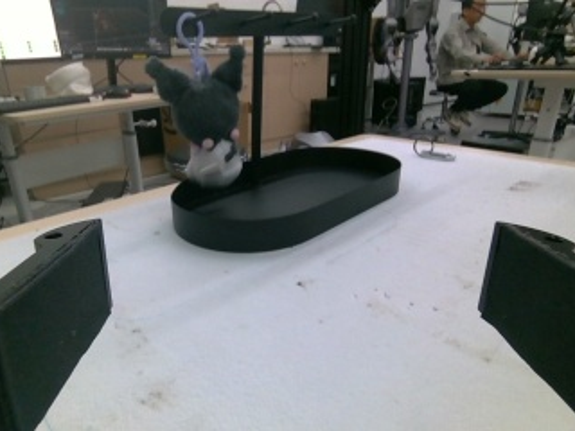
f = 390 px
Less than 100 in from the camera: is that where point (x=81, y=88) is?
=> yes
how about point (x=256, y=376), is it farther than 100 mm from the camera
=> yes
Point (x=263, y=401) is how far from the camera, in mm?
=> 186
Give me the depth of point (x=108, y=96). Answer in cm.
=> 156.6
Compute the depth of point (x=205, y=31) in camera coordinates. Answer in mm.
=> 351
